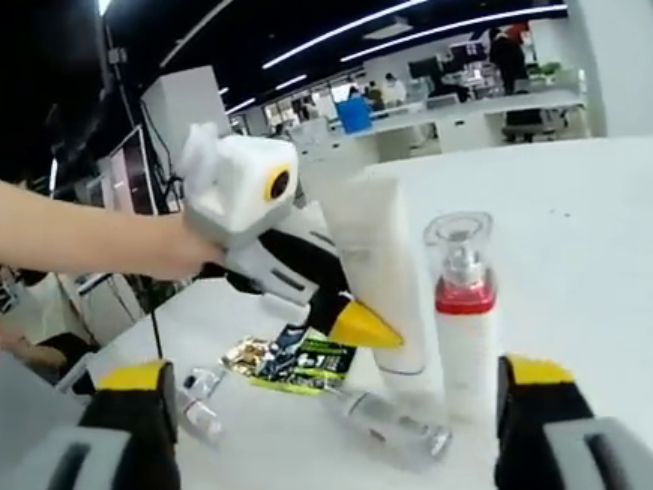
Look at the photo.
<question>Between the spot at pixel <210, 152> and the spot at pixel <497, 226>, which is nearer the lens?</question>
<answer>the spot at pixel <210, 152></answer>
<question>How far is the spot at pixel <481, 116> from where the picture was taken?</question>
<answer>1941 millimetres</answer>
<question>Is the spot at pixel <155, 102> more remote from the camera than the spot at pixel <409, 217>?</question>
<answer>yes</answer>
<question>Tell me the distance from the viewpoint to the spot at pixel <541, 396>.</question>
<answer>62 millimetres</answer>
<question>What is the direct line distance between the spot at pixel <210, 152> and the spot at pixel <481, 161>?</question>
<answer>857 millimetres</answer>
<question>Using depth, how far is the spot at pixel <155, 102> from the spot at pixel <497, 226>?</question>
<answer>4853 millimetres</answer>
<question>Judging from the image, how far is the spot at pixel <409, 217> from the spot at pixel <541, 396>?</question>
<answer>583 millimetres</answer>
